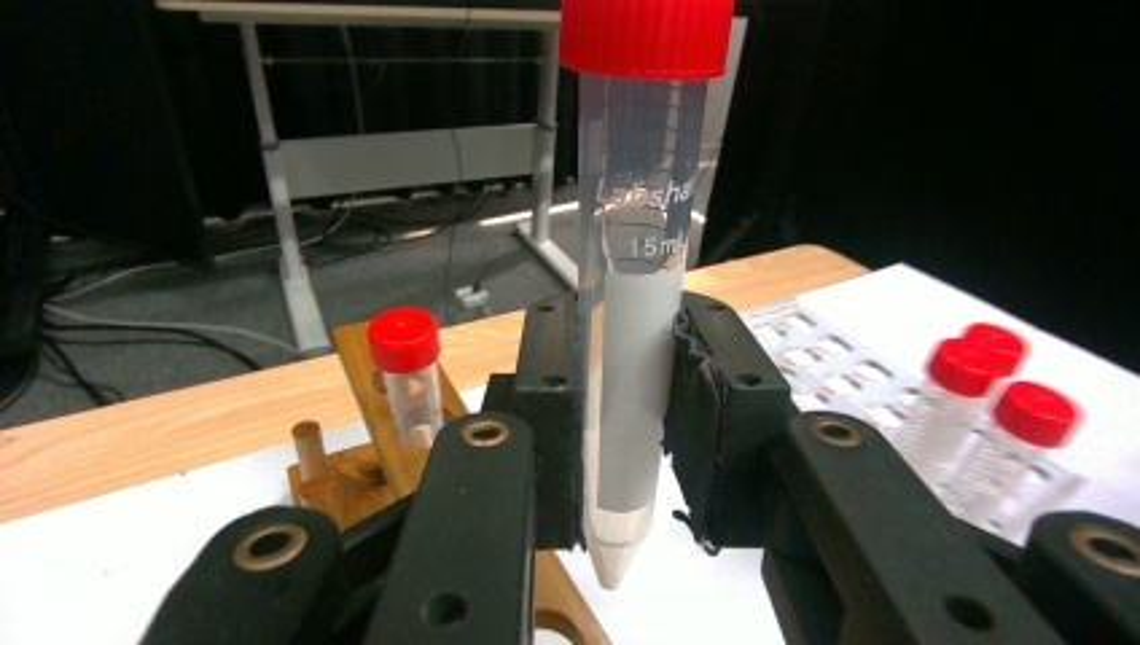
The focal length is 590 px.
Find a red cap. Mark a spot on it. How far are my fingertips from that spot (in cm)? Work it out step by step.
Where the fingertips would meet: at (619, 362), depth ~ 11.4 cm
Red cap: at (635, 38), depth ~ 6.4 cm
Ahead = object depth - fingertip depth = 6.4 - 11.4 = -5.0 cm
Right of the fingertips ~ -0.2 cm
Down from the fingertips ~ -3.9 cm
Distance = sqrt(ahead**2 + right**2 + down**2) = sqrt((-5.0)**2 + (-0.2)**2 + (-3.9)**2) = 6.3 cm
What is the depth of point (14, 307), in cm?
124.8
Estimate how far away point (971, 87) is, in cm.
98.5
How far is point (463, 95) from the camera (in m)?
1.953
